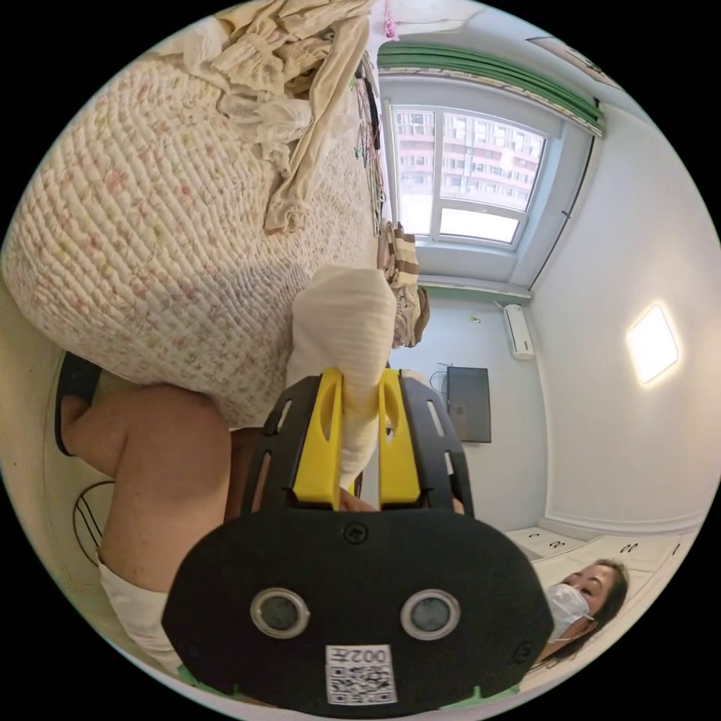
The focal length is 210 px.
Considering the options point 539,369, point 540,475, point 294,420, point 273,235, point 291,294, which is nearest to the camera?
point 294,420

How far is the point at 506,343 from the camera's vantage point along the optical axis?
2632 mm

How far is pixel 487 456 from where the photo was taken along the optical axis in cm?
211.4

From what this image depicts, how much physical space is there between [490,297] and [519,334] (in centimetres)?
71.6

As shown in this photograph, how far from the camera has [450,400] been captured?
234.4 cm

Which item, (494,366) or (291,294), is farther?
(494,366)

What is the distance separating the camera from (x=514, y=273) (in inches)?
96.72

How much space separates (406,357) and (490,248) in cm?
197.7

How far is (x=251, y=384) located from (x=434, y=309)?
3147mm

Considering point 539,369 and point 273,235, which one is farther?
point 539,369

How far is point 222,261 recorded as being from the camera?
15.0 cm

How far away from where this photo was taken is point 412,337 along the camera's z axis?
126.3 cm

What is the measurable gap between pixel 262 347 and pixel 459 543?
0.25 m

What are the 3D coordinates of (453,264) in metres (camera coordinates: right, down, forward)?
(1.284, -1.474, 2.693)

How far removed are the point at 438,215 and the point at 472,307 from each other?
4.755ft

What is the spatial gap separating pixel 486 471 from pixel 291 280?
269.4cm

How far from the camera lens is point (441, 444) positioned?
0.08m

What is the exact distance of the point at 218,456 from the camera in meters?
0.21

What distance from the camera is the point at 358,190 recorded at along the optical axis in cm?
61.0

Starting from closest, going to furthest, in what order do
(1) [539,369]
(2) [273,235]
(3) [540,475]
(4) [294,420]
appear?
(4) [294,420] → (2) [273,235] → (3) [540,475] → (1) [539,369]

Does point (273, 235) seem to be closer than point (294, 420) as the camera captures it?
No

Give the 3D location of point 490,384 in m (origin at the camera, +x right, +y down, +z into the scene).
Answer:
(1.620, 0.227, 2.442)

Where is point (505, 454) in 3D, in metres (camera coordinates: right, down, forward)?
(1.695, 1.046, 2.074)
